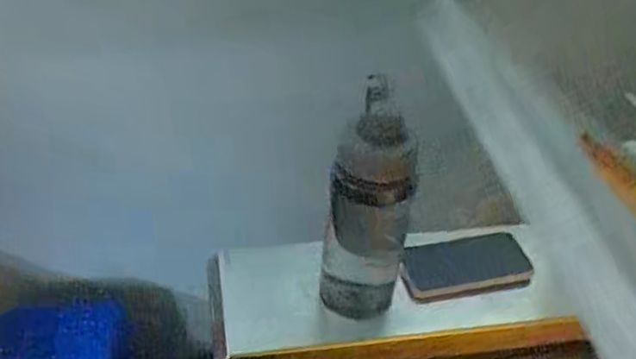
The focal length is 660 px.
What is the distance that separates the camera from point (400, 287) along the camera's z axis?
77.3 centimetres

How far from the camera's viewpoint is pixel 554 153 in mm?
769

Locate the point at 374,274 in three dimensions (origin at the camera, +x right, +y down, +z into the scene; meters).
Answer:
(0.066, 0.112, 0.772)

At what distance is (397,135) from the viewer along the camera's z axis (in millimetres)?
628

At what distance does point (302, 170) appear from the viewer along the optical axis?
723 mm

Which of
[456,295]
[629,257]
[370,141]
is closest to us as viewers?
[370,141]

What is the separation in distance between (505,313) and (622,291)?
0.241 metres

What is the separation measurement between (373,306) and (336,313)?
45mm

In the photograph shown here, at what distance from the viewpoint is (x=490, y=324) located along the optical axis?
756mm

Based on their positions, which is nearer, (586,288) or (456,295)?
(456,295)

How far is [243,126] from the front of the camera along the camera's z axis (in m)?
0.744

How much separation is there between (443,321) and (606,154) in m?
0.272

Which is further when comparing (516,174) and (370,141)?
(516,174)

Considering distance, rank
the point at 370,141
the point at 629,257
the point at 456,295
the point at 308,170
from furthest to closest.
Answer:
the point at 629,257, the point at 456,295, the point at 308,170, the point at 370,141

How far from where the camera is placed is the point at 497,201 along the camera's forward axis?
82.8 centimetres

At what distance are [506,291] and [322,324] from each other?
0.779ft

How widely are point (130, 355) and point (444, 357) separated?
37.2cm

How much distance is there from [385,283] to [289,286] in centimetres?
11.2

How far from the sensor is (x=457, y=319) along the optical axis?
755mm

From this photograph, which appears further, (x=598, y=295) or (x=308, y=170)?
(x=598, y=295)

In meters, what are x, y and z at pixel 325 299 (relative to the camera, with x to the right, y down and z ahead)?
(0.008, 0.138, 0.760)

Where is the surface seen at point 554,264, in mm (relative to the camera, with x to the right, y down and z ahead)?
(324, 116, 898)

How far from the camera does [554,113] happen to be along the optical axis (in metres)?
0.710
